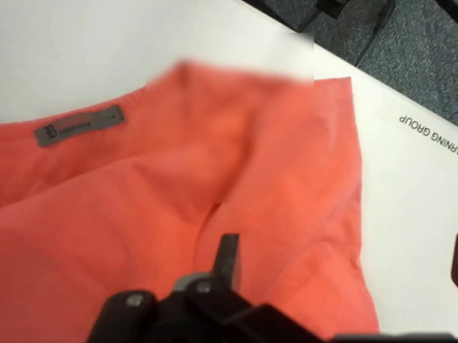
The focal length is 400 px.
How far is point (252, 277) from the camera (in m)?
0.295
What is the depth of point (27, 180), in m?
0.293
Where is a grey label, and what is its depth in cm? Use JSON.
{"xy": [80, 126], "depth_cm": 29.0}
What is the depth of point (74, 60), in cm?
29.0
